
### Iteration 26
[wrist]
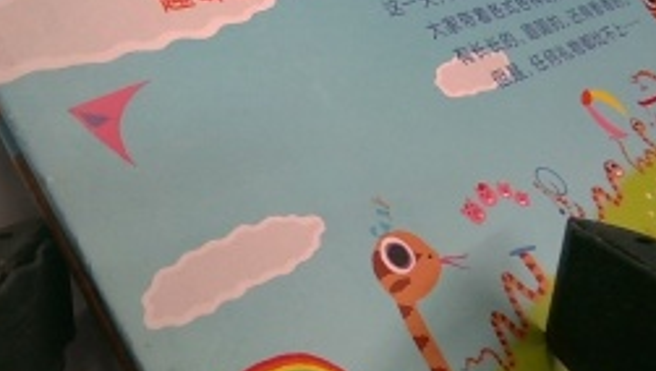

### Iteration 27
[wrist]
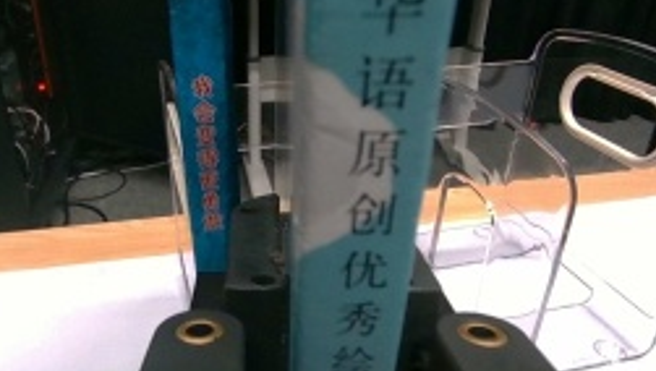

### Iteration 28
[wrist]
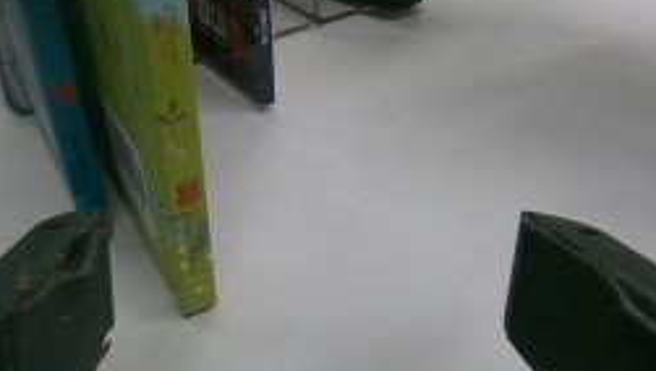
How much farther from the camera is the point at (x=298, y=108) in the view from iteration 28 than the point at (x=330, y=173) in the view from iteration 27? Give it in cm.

16.7 cm

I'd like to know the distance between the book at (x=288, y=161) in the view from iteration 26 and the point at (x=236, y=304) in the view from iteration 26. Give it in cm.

approximately 3.0 cm

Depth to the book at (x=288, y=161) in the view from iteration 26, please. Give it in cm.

approximately 10.4 cm

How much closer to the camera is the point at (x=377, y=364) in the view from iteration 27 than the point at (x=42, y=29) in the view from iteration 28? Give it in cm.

5.2 cm

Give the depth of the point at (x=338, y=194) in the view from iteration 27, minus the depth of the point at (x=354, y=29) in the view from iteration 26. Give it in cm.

-9.0 cm

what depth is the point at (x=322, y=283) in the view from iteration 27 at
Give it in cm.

approximately 6.2 cm

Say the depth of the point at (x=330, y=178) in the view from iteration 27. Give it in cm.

approximately 5.7 cm

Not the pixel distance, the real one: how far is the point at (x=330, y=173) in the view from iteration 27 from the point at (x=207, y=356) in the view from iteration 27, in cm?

approximately 2.9 cm

